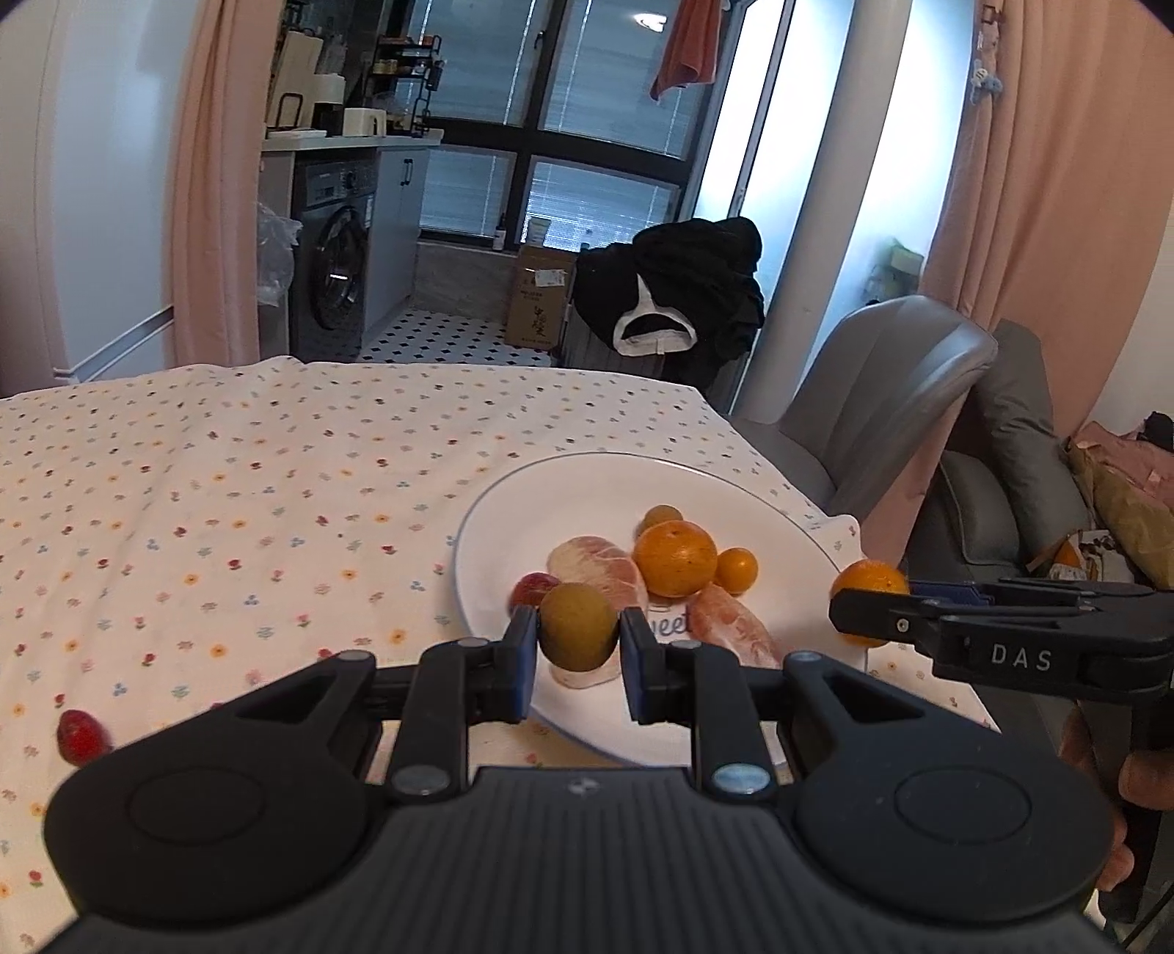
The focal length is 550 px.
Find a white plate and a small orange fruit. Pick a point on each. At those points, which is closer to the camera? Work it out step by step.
White plate: at (552, 501), depth ≈ 29.8 cm
Small orange fruit: at (674, 555), depth ≈ 27.0 cm
Comparison: 27.0 < 29.8
Closer: small orange fruit
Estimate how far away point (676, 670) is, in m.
0.105
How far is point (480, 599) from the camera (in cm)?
22.7
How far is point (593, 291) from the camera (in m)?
1.121
